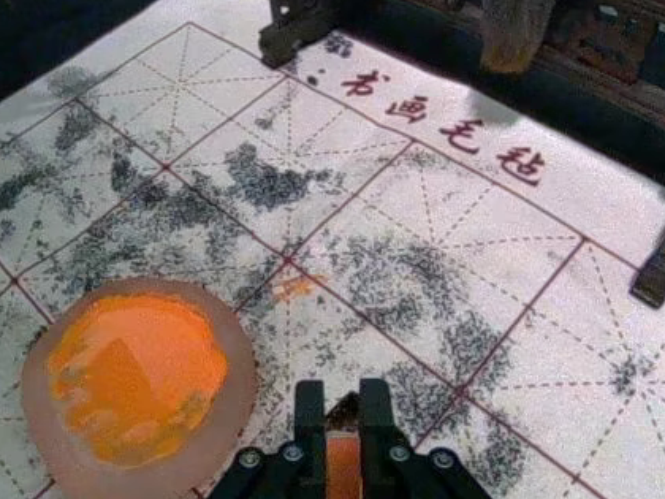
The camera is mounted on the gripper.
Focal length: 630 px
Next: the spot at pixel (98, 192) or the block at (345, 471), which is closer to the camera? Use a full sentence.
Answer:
Measured from the camera, the closer of the spot at pixel (98, 192) and the block at (345, 471) is the block at (345, 471).
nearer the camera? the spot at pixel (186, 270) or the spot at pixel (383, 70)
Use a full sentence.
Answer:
Of the spot at pixel (383, 70) and the spot at pixel (186, 270), the one nearer the lens is the spot at pixel (186, 270).
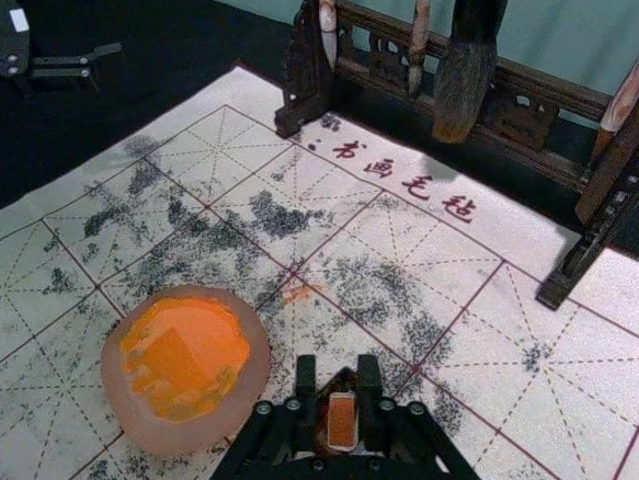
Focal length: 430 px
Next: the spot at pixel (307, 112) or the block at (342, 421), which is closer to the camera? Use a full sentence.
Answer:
Measured from the camera, the closer of the spot at pixel (307, 112) and the block at (342, 421) is the block at (342, 421).
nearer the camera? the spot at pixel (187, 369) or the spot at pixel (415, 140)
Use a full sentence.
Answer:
Of the spot at pixel (415, 140) and the spot at pixel (187, 369), the one nearer the lens is the spot at pixel (187, 369).
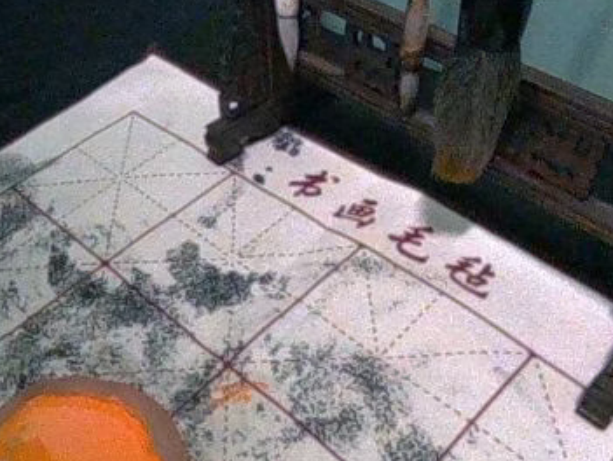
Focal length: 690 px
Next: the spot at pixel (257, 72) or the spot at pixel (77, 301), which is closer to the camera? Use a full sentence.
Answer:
Measured from the camera, the closer of the spot at pixel (257, 72) and the spot at pixel (77, 301) is the spot at pixel (77, 301).
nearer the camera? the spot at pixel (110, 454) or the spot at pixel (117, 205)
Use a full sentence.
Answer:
Of the spot at pixel (117, 205) and the spot at pixel (110, 454), the one nearer the lens is the spot at pixel (110, 454).
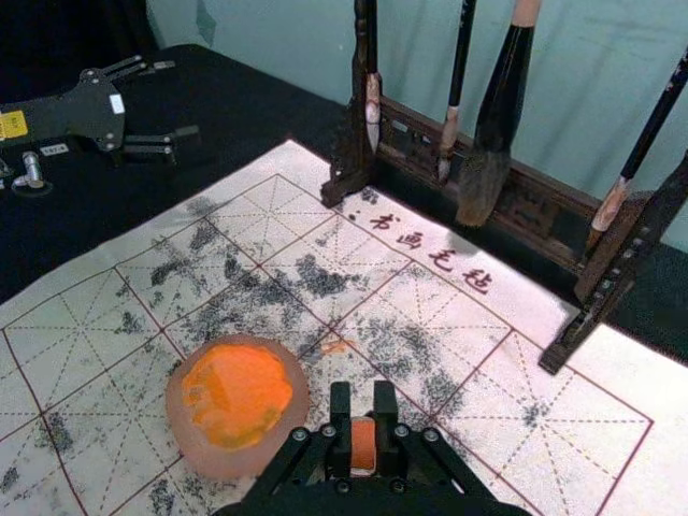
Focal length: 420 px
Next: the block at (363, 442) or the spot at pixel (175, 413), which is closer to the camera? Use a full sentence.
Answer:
Measured from the camera, the closer of the block at (363, 442) and the spot at pixel (175, 413) is the block at (363, 442).
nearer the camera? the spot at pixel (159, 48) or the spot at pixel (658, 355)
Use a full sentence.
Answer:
Of the spot at pixel (658, 355) and the spot at pixel (159, 48), the one nearer the lens is the spot at pixel (658, 355).
